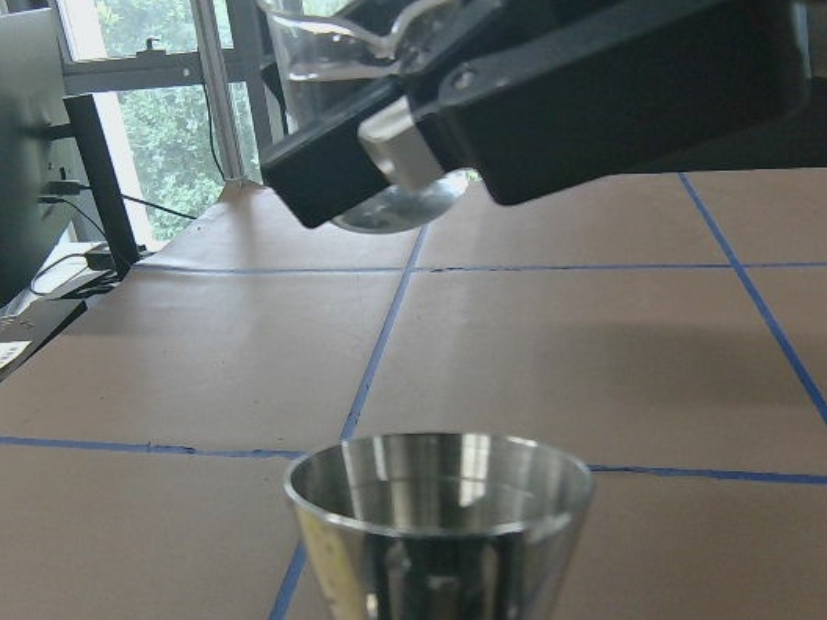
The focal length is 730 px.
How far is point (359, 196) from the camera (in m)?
0.183
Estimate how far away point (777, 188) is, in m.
1.097
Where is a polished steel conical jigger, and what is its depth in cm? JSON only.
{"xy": [439, 536], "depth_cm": 16.7}
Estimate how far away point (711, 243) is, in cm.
94.2
